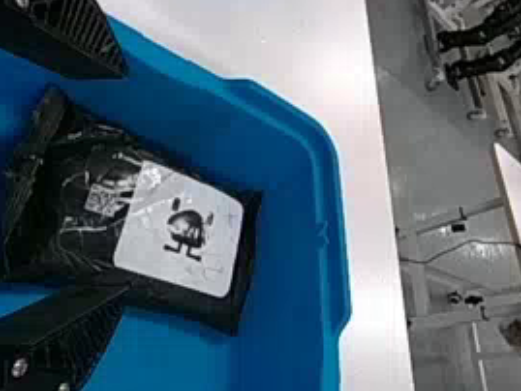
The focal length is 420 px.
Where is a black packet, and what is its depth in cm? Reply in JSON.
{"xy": [117, 219], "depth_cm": 19.7}
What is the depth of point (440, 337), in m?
1.912
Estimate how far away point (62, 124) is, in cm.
20.0
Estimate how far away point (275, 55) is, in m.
0.393
